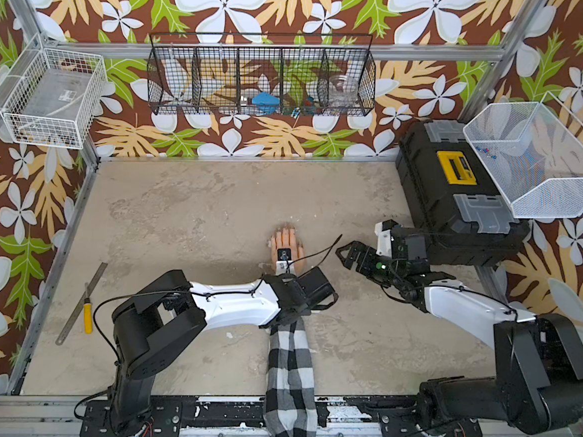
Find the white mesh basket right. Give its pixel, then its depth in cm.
(541, 161), 84.5 cm
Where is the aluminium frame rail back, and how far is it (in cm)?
(124, 51), 93.7 cm
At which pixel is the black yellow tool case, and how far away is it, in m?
(460, 216), 0.869 m
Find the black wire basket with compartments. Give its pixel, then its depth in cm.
(224, 74), 100.1 cm
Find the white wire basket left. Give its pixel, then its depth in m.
(50, 97), 0.869 m
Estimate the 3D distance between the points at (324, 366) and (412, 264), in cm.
31.3
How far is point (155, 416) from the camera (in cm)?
75.3
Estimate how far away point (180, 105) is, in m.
1.11
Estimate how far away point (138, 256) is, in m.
1.00
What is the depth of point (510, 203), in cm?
72.8
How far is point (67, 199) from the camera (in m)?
1.12
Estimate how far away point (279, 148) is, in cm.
125.1
